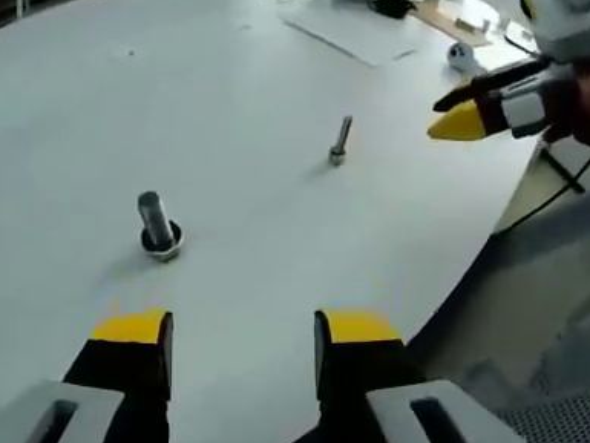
Along the viewing direction, how far away is the spot at (114, 115)? (Unit: centimetres) Around 36.6 cm.
camera to the spot at (463, 149) distance pls
(Unit: centimetres) I'd say 42.3 cm.
Tell me how far it is between the spot at (298, 426) and the spot at (6, 360). (Unit: centimetres) ~24.5 cm
